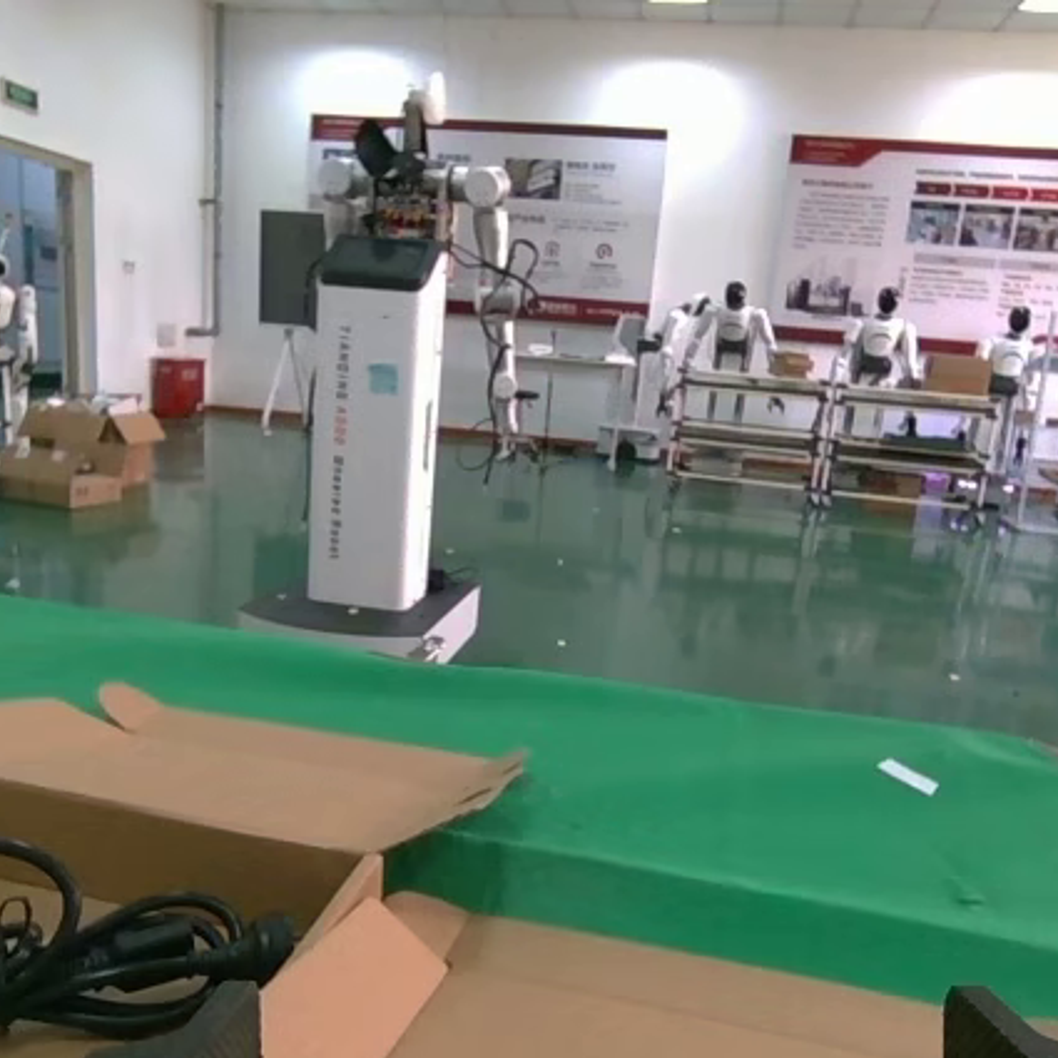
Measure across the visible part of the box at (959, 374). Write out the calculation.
Real span ~ 35.4 cm
Edge pixels: (926, 371), (990, 378)
Span in pixels = sqrt((990 - 926)**2 + (378 - 371)**2) = 64 px
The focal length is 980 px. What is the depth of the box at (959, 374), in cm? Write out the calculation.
Depth = focal length * real span / span in pixels = 980 * 35.4 / 64 = 542.1 cm
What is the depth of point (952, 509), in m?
5.824
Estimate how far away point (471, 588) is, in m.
2.992
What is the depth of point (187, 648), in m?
0.826
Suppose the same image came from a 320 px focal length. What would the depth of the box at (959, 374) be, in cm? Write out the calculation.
Depth = focal length * real span / span in pixels = 320 * 35.4 / 64 = 177.0 cm
